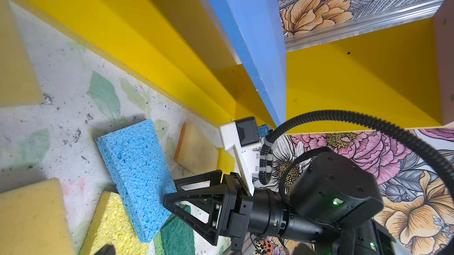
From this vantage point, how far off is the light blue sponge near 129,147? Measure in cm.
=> The depth is 20.2 centimetres.
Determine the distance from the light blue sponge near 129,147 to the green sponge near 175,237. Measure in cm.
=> Around 14.6 centimetres, point to point.
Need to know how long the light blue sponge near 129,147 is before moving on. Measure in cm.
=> About 12.0 centimetres, I think.
